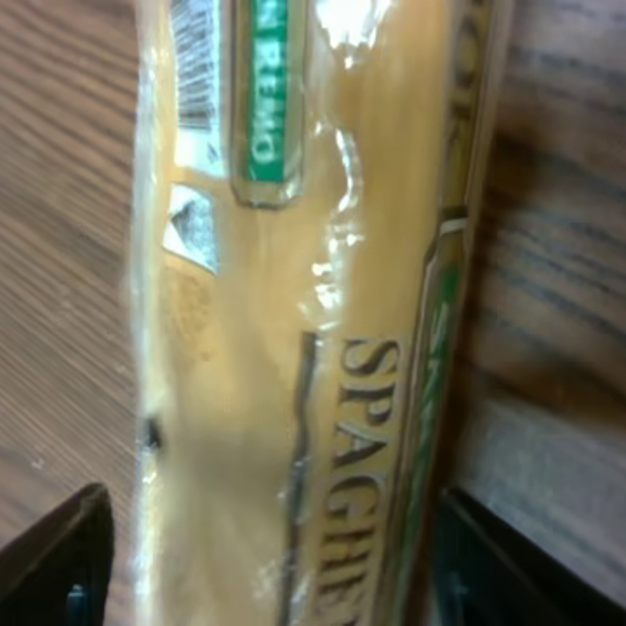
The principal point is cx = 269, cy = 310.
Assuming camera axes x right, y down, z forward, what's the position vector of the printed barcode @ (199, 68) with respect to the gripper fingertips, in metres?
(-0.010, -0.071, -0.011)
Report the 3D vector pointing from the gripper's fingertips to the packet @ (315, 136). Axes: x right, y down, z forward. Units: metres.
(0.007, -0.059, -0.017)
